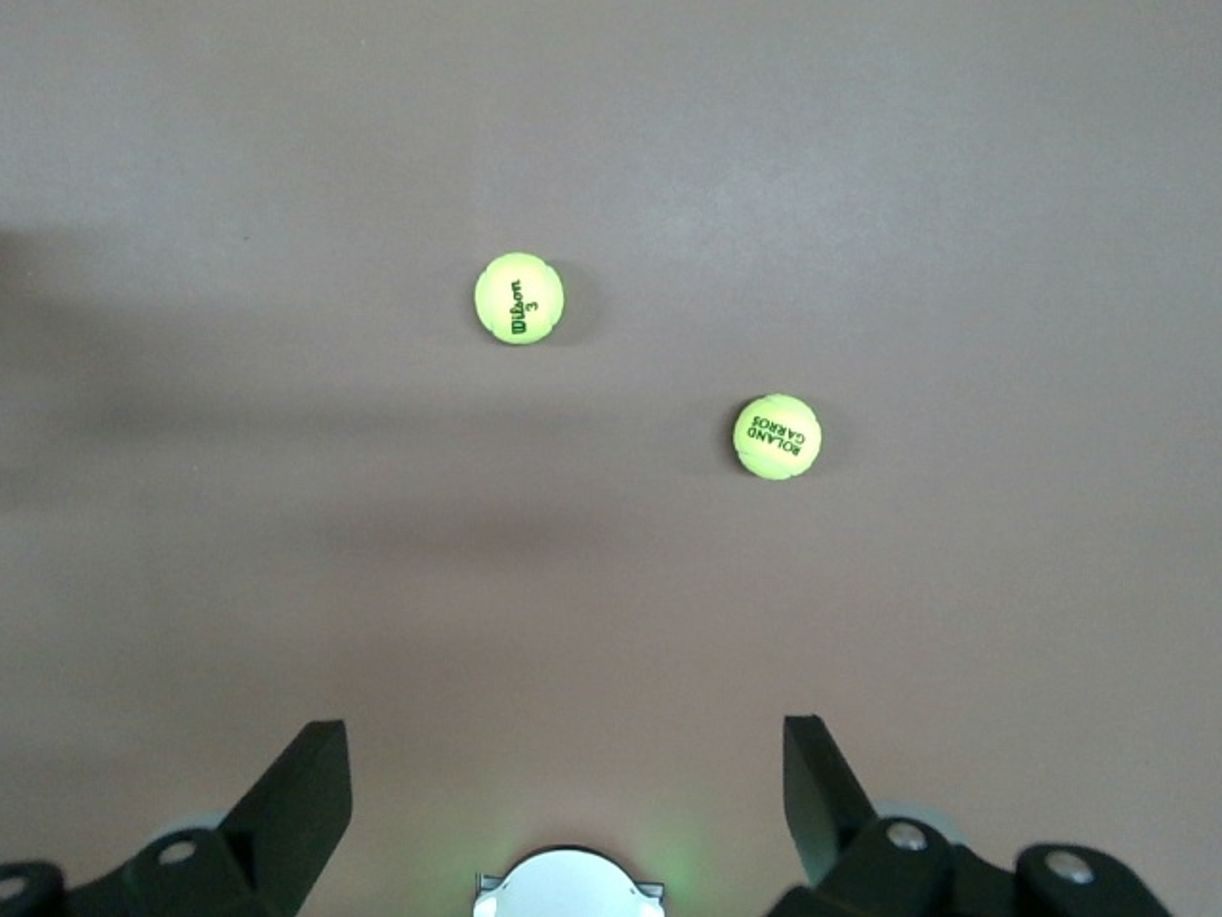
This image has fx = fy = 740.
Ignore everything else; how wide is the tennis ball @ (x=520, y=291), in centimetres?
About 6.7 cm
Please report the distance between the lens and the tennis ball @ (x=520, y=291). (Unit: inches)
About 21.6 in
